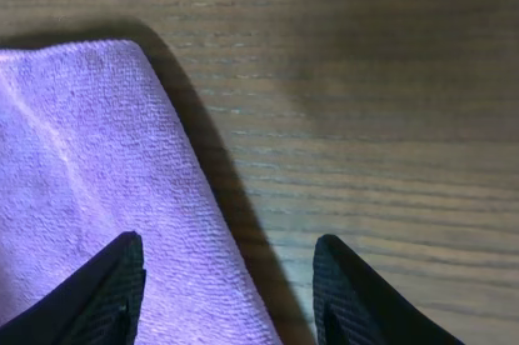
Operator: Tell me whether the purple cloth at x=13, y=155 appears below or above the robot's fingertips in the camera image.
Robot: above
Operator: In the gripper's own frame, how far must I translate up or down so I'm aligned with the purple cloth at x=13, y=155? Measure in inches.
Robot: 1.0 down
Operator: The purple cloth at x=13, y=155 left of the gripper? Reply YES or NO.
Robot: YES
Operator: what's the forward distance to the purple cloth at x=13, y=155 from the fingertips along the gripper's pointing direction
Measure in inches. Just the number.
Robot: 3.8
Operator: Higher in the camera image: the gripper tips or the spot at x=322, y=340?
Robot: the gripper tips
